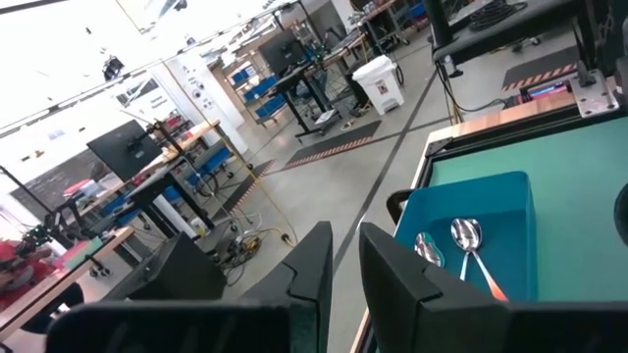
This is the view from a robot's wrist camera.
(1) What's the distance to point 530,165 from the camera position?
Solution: Approximately 0.56 metres.
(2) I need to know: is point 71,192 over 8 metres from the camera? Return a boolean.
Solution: False
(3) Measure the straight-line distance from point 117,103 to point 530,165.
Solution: Somewhere around 5.47 metres.
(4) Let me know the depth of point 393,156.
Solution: Roughly 2.89 metres from the viewpoint.
